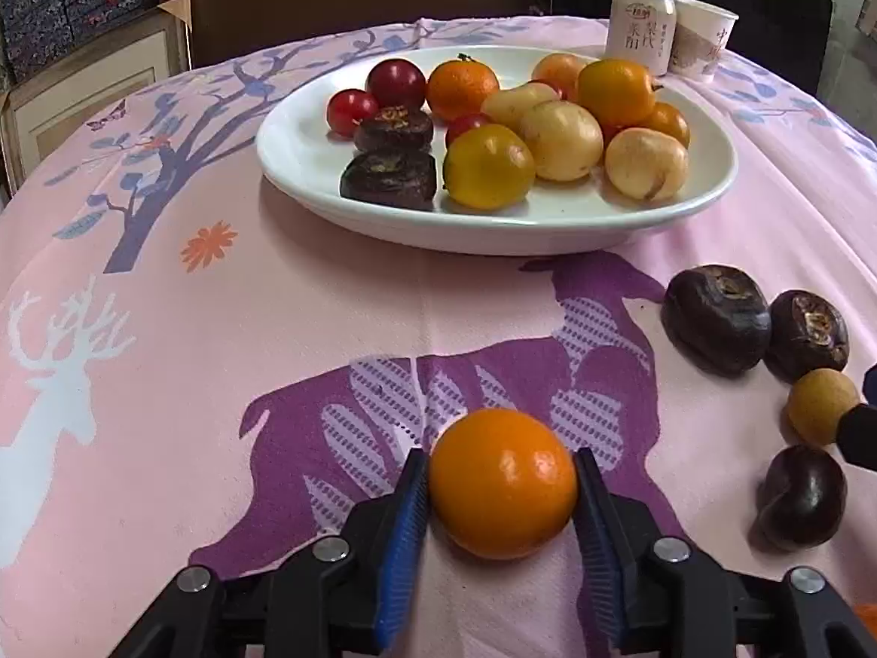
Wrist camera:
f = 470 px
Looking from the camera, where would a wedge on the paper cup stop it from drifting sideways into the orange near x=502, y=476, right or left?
left
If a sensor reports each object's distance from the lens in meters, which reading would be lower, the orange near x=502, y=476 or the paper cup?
the orange
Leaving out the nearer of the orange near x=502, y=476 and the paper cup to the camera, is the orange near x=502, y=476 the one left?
no
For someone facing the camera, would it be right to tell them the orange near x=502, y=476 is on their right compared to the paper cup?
yes
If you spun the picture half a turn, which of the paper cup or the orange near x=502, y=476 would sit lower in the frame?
the paper cup
